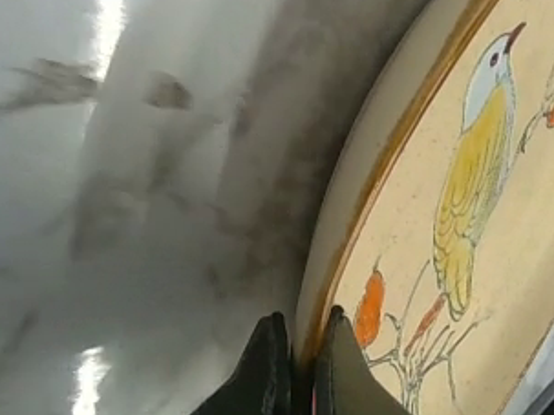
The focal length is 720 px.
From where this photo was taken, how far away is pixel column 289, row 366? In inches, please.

The camera is 4.3 in from pixel column 289, row 366.

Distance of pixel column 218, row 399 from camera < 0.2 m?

Yes

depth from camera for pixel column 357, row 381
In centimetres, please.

I'd say 10.2 cm.

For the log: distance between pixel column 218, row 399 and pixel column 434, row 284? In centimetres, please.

I get 11.9 cm.

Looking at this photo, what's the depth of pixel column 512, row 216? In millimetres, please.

Around 234 mm.

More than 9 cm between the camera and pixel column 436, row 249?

Yes

